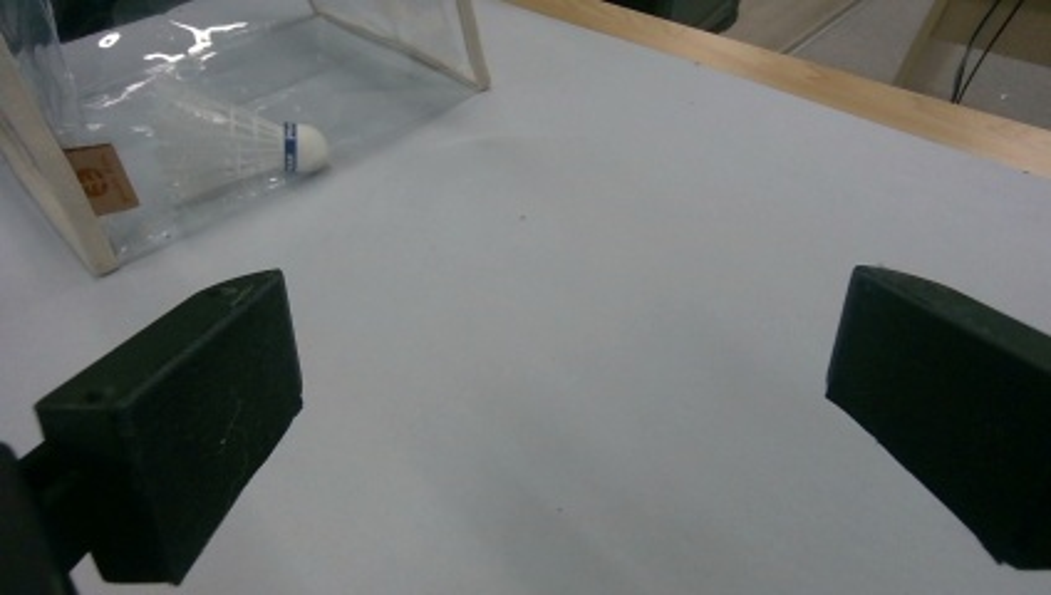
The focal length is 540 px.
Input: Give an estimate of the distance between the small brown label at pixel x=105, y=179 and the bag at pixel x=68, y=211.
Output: 2.0 centimetres
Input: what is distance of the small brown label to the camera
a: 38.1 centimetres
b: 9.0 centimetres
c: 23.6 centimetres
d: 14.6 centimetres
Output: c
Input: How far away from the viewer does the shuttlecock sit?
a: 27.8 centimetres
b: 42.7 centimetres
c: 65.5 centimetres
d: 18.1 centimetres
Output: a
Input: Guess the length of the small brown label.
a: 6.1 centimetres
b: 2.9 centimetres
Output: b
